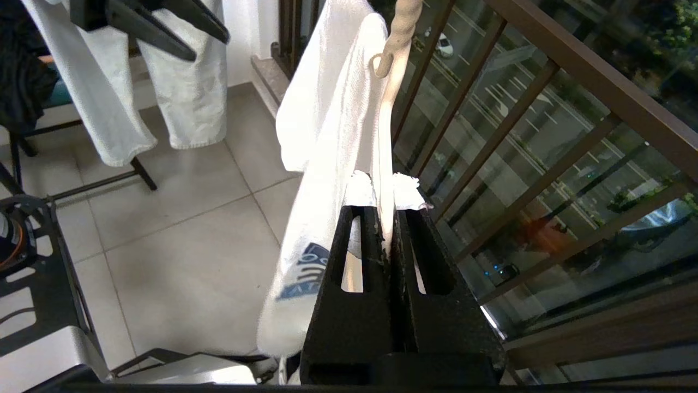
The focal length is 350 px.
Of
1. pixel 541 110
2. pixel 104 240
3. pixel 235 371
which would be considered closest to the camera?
pixel 541 110

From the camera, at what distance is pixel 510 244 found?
0.833 metres

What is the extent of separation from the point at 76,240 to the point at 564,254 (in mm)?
1588

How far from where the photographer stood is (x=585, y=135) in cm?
57.4

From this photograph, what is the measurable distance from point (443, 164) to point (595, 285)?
0.436 meters

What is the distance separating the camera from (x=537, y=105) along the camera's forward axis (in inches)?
24.93

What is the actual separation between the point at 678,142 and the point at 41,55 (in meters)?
1.367

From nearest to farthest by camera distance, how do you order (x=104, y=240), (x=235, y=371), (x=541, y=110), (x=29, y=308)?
(x=29, y=308), (x=541, y=110), (x=235, y=371), (x=104, y=240)

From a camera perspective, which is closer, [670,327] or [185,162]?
[670,327]

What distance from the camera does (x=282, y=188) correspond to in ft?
5.040

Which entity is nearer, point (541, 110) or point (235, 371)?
point (541, 110)

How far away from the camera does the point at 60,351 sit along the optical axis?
0.416 m

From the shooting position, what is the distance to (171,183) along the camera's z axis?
1.486 meters

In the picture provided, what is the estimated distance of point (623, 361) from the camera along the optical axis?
665 millimetres

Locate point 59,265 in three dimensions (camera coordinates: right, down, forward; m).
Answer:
(-0.390, 0.091, 0.472)

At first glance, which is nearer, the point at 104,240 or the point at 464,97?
the point at 464,97

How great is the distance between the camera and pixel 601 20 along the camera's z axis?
0.483 m

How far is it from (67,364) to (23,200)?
0.239 m

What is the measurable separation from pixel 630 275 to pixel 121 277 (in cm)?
148.1

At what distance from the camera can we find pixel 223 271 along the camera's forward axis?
132.6 centimetres

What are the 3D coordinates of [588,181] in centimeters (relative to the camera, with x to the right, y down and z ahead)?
(41.4, -2.8, 60.6)

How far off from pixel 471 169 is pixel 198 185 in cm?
113.9

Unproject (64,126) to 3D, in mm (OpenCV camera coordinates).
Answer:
(-1199, -299, 1475)
